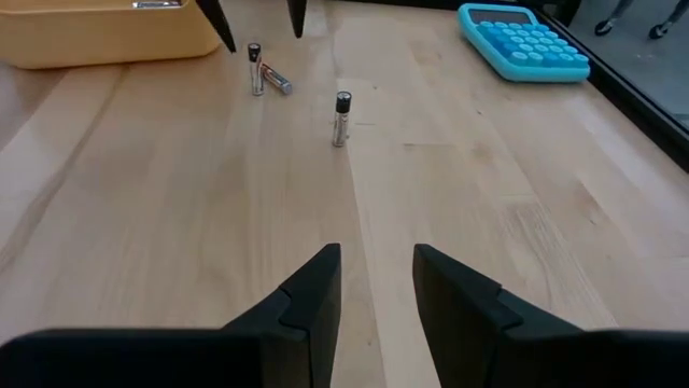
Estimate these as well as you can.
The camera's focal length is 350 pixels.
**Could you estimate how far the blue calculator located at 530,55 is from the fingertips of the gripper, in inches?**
14 in.

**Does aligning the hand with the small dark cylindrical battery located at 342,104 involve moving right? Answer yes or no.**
No.

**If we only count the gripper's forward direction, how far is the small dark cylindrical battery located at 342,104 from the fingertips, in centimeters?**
16 cm.

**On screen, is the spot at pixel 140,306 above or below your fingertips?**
Below.

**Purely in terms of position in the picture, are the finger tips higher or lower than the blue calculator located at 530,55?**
Lower.

